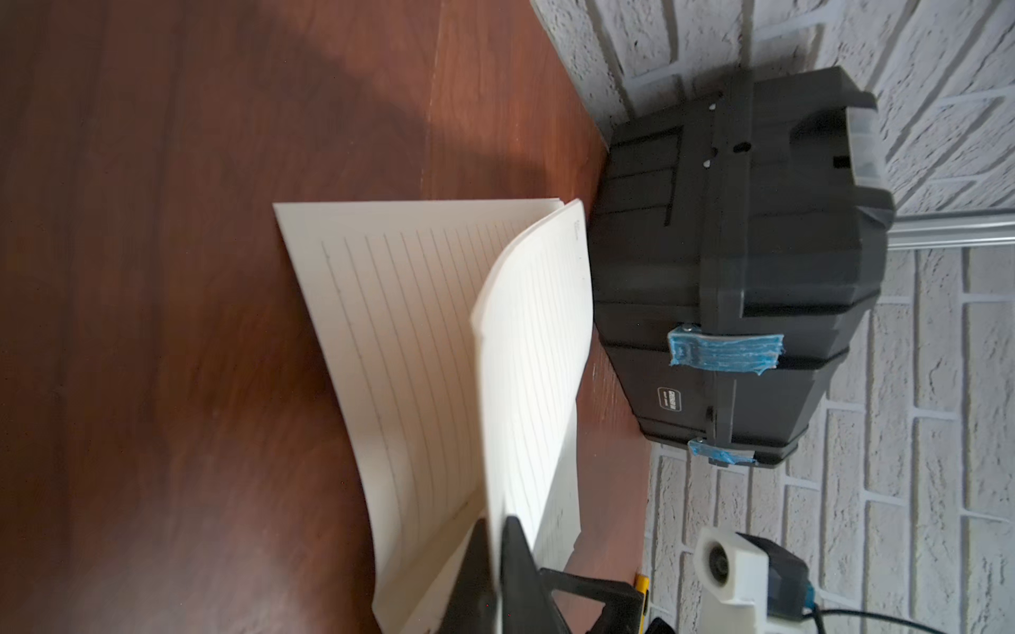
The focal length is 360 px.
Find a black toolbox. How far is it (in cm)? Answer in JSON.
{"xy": [745, 207], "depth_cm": 22.3}
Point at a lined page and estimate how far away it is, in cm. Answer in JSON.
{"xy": [393, 265], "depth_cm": 13.0}
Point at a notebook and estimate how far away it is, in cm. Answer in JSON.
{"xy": [414, 328], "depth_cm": 13.7}
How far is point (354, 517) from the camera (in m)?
0.13
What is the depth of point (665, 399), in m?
0.39
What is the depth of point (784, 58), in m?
0.28
